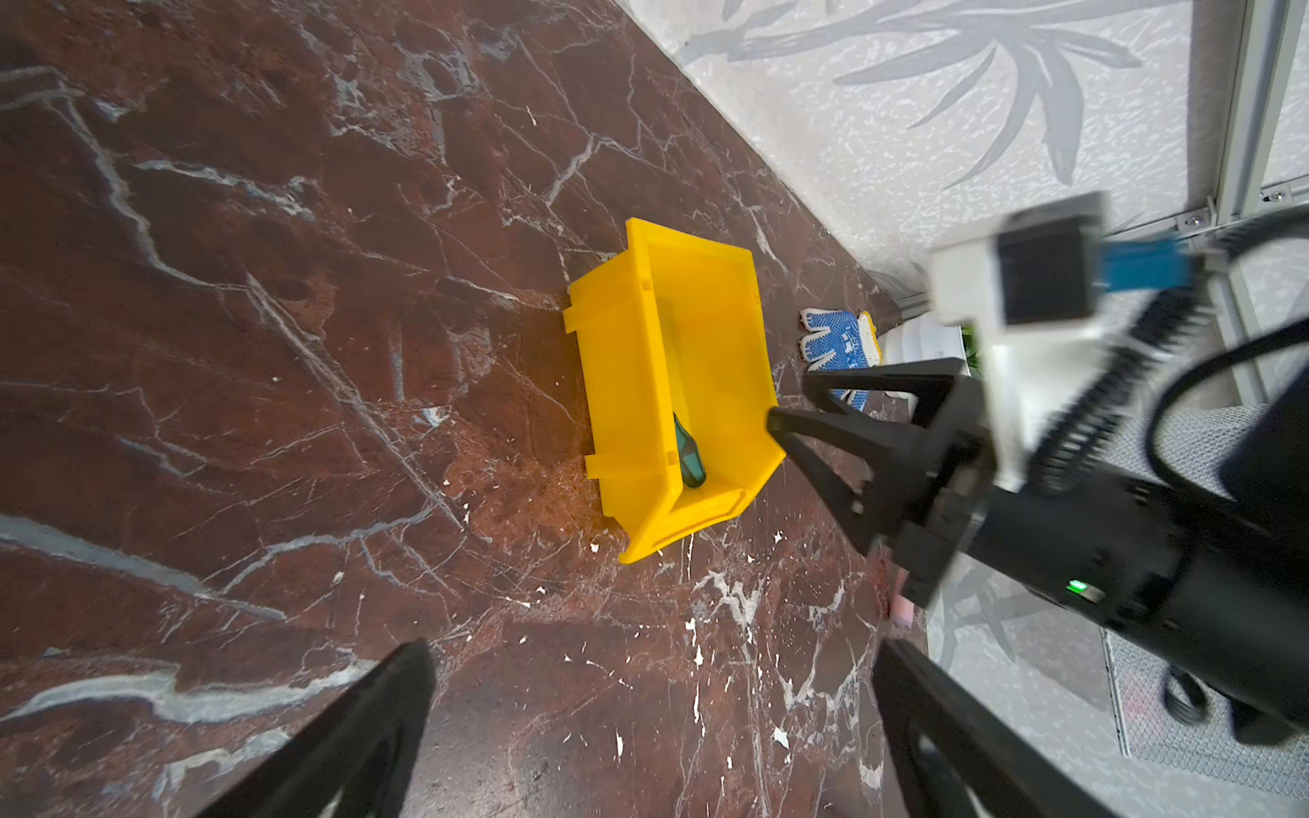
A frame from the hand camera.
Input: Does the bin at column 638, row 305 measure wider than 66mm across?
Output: yes
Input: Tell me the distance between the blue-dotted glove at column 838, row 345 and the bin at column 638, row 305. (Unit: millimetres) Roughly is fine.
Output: 425
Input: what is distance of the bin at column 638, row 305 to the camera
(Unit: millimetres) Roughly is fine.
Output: 248
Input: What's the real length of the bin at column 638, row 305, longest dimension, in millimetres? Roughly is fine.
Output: 185
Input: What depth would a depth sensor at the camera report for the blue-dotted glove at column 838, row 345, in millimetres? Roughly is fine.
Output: 592
